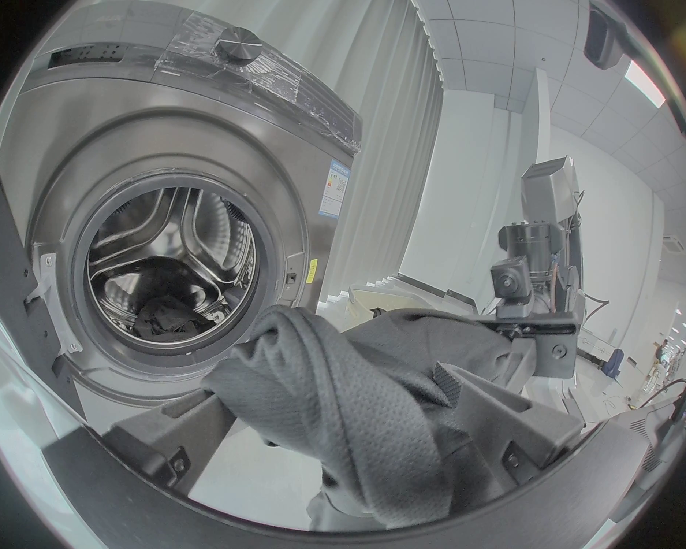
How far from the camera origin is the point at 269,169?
0.811 feet

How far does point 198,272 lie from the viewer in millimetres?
461

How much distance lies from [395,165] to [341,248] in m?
0.863

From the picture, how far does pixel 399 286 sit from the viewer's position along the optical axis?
2.342 meters

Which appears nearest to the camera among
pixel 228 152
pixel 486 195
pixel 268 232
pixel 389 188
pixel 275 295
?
pixel 228 152

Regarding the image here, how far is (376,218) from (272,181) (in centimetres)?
133.1

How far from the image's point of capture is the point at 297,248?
355 mm

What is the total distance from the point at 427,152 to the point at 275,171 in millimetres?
2336

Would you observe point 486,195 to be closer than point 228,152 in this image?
No

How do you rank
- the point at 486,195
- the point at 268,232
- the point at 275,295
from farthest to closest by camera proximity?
the point at 486,195, the point at 275,295, the point at 268,232

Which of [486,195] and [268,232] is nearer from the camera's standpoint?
[268,232]

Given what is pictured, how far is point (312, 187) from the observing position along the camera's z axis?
31.9 cm

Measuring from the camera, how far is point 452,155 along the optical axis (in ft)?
6.426

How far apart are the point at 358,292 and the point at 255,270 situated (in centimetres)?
52.1

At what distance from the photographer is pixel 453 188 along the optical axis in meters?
2.066

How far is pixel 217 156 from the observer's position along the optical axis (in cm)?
18.7

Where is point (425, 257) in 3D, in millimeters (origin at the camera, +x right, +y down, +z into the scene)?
(1115, -233, 2447)

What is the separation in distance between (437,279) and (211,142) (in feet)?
8.856

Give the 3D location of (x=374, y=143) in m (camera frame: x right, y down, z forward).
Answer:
(0.204, -0.852, 1.076)

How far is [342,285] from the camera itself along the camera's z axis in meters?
1.482

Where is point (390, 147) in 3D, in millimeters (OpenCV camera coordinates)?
(361, -961, 1248)

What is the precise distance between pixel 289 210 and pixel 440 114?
2840 mm

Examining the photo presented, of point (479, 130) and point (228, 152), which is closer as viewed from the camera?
point (228, 152)
